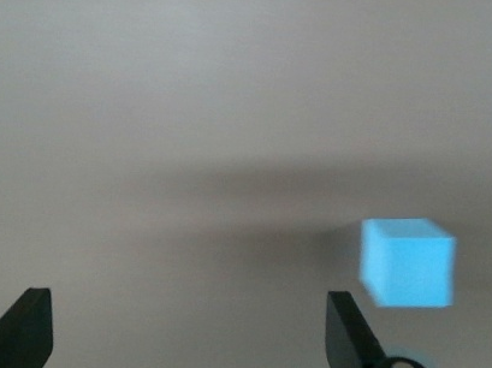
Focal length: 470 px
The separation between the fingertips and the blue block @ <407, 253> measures 10.7 in.
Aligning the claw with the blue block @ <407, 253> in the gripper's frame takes 6.4 in to the right and 2.5 in down.
